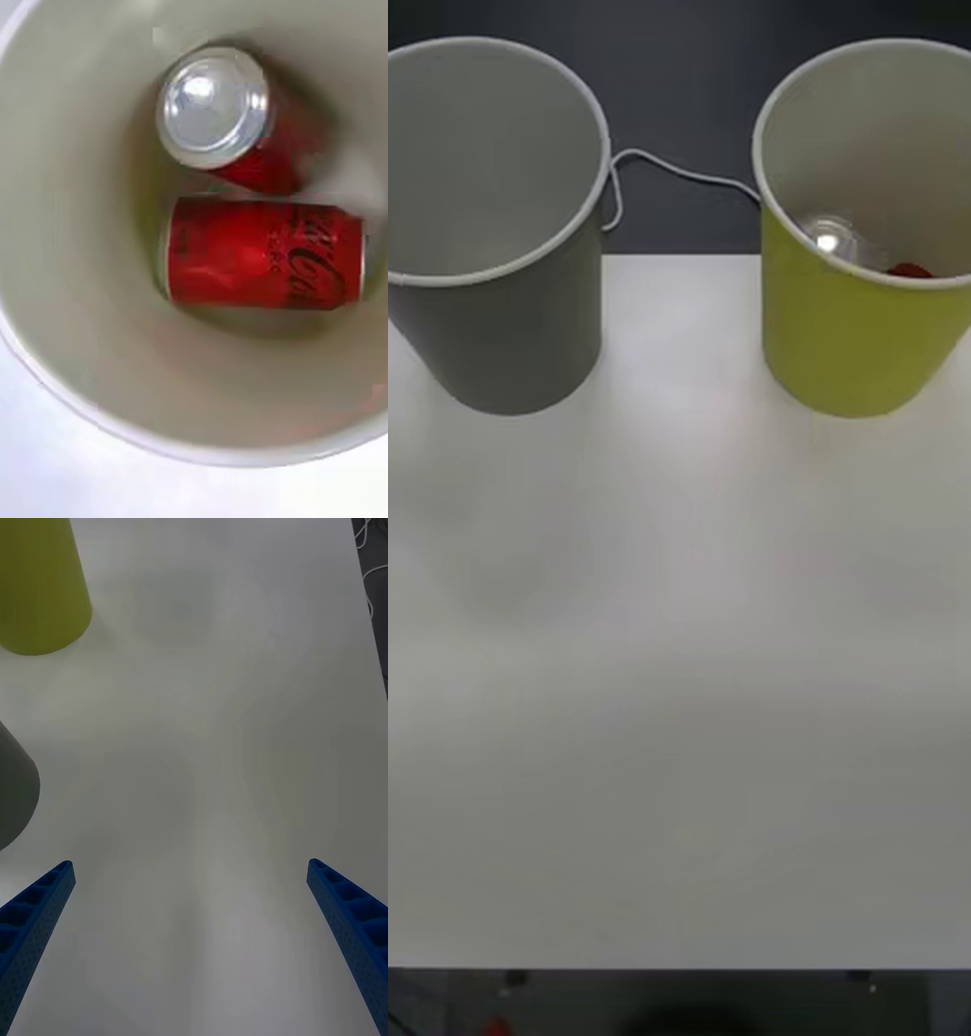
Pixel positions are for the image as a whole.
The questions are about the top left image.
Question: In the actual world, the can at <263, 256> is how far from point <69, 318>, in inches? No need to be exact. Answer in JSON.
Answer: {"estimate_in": 5}

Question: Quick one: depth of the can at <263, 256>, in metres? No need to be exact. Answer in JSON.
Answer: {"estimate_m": 0.35}

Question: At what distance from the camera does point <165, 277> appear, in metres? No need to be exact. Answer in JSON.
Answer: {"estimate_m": 0.38}

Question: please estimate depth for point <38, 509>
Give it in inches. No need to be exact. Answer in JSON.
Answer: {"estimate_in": 19}

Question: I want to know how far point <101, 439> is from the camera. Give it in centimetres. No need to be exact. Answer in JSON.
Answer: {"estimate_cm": 48}

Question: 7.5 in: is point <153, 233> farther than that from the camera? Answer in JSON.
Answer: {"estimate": true}

